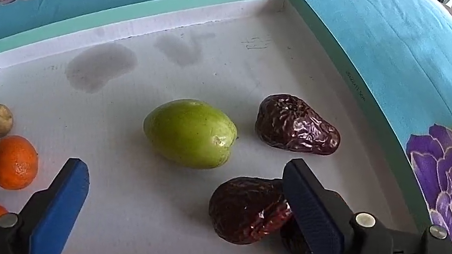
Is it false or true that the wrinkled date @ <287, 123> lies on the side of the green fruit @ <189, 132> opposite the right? false
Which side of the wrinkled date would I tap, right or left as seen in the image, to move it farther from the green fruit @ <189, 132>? left
